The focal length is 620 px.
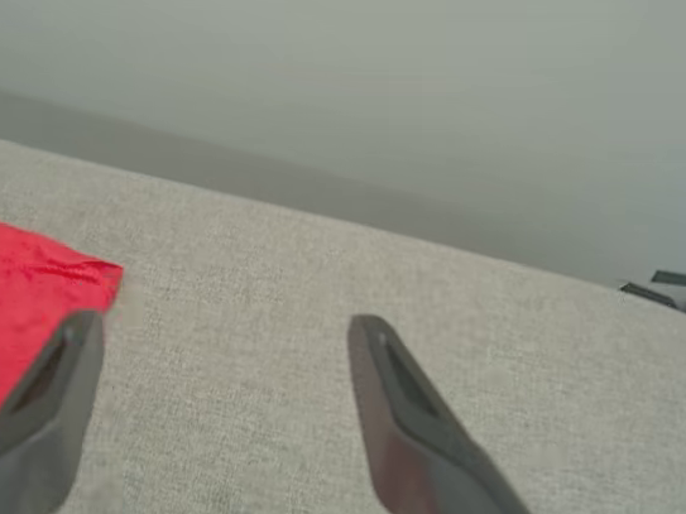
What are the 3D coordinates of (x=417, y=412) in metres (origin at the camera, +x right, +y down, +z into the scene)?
(0.010, 0.021, 0.089)

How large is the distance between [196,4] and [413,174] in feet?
0.706

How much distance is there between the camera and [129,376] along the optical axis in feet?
0.862

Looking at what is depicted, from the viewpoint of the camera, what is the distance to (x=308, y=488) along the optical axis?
0.859 ft

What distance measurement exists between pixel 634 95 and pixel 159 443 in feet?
1.172

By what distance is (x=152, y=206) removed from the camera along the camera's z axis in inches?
12.79

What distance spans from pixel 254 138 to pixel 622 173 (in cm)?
26.9

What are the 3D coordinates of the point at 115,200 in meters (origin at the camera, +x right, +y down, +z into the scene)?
(-0.121, -0.031, 0.320)

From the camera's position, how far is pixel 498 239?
22.60 inches

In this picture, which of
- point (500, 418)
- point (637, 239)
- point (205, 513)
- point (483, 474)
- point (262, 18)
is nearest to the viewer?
point (483, 474)

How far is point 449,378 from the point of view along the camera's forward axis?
1.025 ft

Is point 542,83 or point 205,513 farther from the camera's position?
point 542,83

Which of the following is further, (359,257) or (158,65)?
(158,65)

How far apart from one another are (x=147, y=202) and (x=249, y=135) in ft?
0.679

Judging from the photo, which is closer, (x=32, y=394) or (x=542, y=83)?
(x=32, y=394)

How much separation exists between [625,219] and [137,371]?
0.409 m

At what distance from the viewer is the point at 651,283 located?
59.3cm

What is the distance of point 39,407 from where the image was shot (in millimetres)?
80

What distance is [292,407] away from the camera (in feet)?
0.916

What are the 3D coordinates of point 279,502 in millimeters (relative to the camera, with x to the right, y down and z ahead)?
(-26, 102, 255)

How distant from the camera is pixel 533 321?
35.2 centimetres

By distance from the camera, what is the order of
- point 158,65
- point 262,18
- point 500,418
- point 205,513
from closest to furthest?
point 205,513, point 500,418, point 262,18, point 158,65

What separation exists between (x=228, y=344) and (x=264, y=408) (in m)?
0.035
